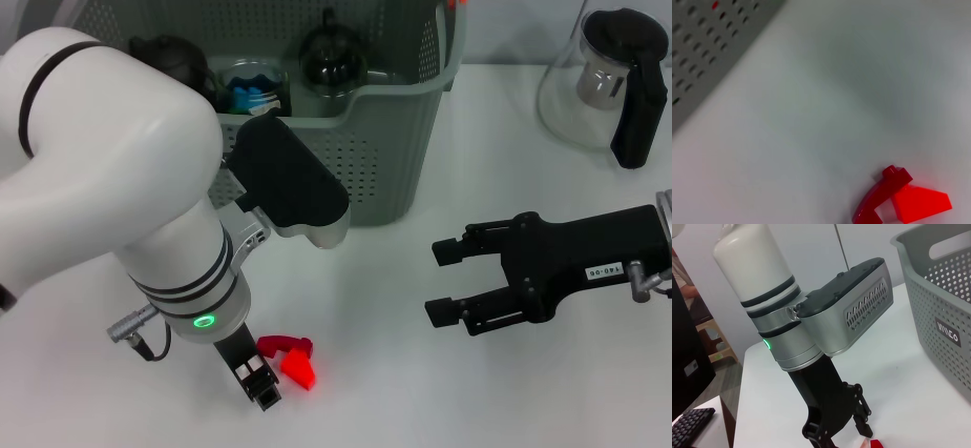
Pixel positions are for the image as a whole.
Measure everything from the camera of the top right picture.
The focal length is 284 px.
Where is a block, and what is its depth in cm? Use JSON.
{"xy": [905, 201], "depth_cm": 17.8}
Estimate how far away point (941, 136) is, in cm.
19.2
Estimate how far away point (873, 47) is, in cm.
20.3
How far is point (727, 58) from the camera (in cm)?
18.2
